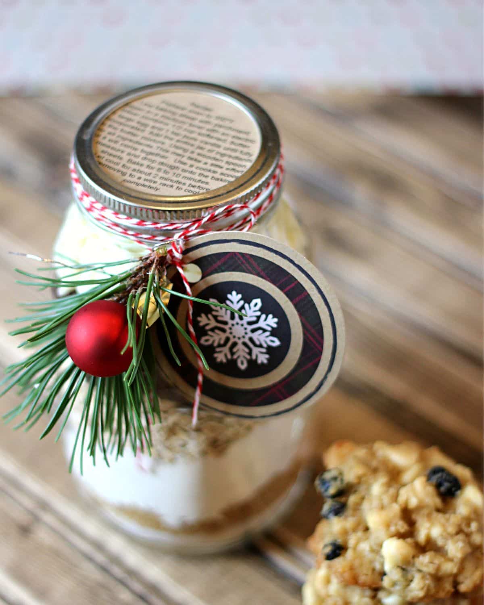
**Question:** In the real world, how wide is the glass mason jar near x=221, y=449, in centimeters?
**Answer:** 9.3 cm

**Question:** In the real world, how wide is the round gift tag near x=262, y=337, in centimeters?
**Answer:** 6.6 cm

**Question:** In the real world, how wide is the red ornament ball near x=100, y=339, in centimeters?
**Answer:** 2.4 cm

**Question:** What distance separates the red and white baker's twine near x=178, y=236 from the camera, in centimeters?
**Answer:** 33.0 cm

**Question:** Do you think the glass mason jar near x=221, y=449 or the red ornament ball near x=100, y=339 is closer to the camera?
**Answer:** The red ornament ball

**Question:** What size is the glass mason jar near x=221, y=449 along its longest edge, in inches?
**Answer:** 6.9 in

